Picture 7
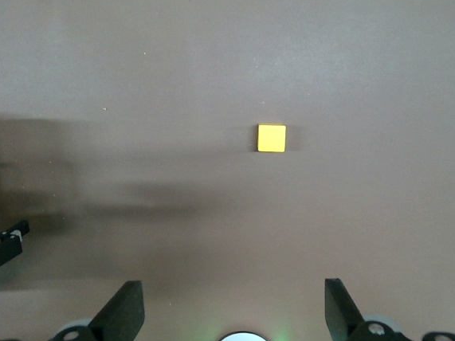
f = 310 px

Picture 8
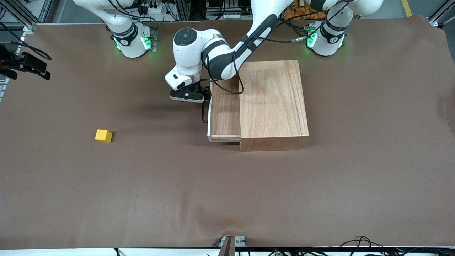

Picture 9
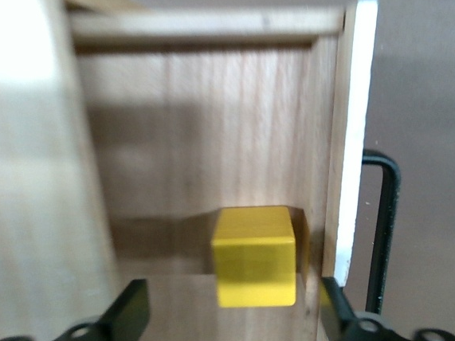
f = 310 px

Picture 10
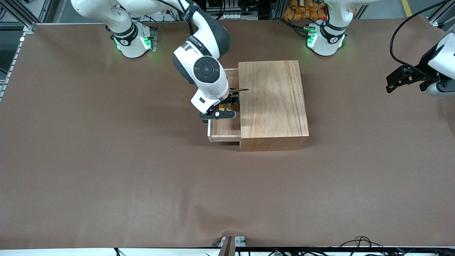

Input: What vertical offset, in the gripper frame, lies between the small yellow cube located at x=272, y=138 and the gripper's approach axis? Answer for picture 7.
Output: Up 75 mm.
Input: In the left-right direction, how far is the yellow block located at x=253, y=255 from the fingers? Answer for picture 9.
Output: Right 10 mm.
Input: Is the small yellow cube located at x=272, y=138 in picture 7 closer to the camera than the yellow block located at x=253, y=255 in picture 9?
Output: Nope.
